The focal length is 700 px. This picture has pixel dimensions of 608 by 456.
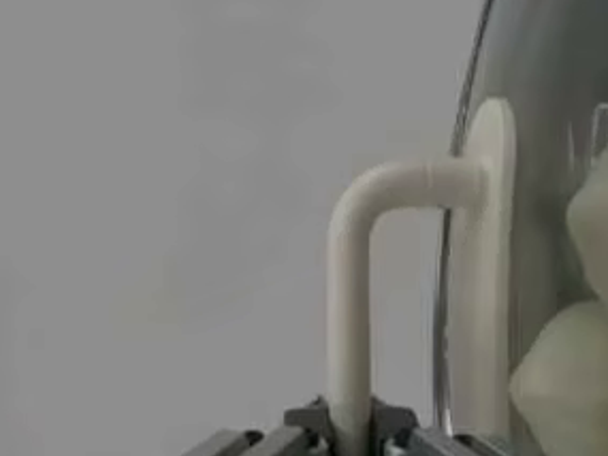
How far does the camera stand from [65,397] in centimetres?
51.1

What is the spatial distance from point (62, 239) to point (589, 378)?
38.5 centimetres

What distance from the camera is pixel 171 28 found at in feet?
1.760

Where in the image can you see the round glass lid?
(532,41)

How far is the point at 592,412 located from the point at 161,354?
334mm

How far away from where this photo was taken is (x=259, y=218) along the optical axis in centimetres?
53.2

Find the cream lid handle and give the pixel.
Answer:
[361, 265]

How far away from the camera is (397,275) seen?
541mm

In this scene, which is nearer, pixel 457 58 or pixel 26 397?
pixel 26 397

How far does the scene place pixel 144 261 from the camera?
1.715ft

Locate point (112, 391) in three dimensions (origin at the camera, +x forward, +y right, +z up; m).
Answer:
(0.514, -0.140, -0.119)

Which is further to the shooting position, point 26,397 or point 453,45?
point 453,45

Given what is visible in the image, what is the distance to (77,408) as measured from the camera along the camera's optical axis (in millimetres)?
511

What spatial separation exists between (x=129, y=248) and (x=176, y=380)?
0.340ft

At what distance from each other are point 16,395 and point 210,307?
0.499ft

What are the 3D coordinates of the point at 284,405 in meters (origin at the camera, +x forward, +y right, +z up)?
(0.525, -0.014, -0.134)

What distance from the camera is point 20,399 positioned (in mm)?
508

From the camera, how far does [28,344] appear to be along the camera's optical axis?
0.511 m
